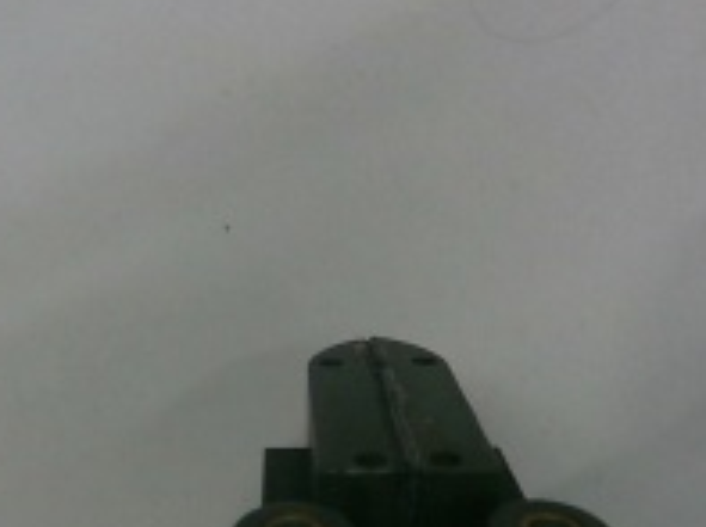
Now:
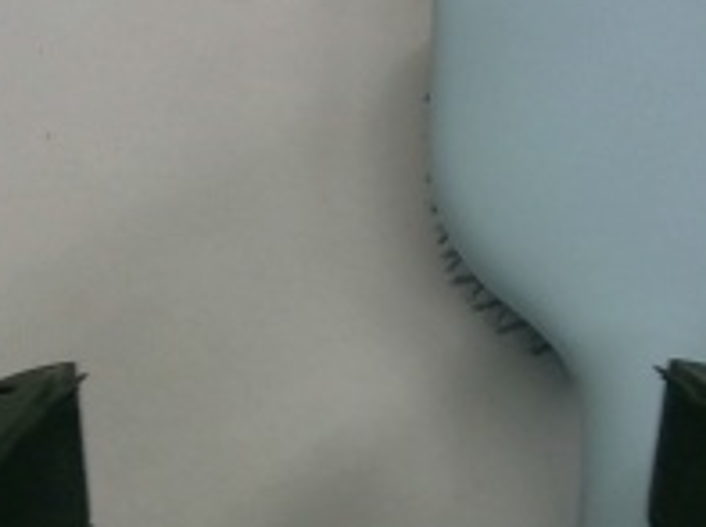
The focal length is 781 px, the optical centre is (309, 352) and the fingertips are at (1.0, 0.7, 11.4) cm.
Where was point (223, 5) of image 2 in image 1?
[494, 50]
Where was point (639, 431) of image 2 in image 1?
out of view
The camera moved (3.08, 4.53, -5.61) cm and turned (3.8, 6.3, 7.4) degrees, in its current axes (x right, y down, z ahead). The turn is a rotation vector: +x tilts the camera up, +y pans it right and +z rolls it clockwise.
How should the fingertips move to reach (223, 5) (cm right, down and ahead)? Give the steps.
In image 1: (494, 50)
Lens distortion: small
Corrected for the turn = (494, 50) rotated by (-3.8, -6.3, -7.4) degrees = (367, 98)
Shift in x = 367 - 223 = 144 px
Pixels from centre = 367 - 309 = 58 px
Depth = (focal length * move right - pixels from centre * move ahead) / shift = (781 * 3.08 - 58 * (-5.61)) / 144 = (2405.48 - (-325.38)) / 144 = 2730.86 / 144 = 19.0 cm
Right of the camera = (x - centre x) * depth / focal length = (223 - 309) * 19.0 / 781 = -2.1 cm
Down from the camera = (y - centre y) * depth / focal length = (5 - 352) * 19.0 / 781 = -8.4 cm
From the fingertips = (right, down, depth) - fingertips = (-2.1, -8.4, 19.0) - (1.0, 0.7, 11.4) = (-3.1, -9.1, 7.6) cm
Between the fingers? no
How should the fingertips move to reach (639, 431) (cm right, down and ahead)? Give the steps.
In image 1: out of view, so can't triangulate
Depth ≈ 12.1 cm
Right of the camera = (x - centre x) * depth / focal length = (639 - 309) * 12.1 / 781 = 5.1 cm
Down from the camera = (y - centre y) * depth / focal length = (431 - 352) * 12.1 / 781 = 1.2 cm
From the fingertips = (right, down, depth) - fingertips = (5.1, 1.2, 12.1) - (1.0, 0.7, 11.4) = (4.1, 0.5, 0.7) cm
Between the fingers? maybe
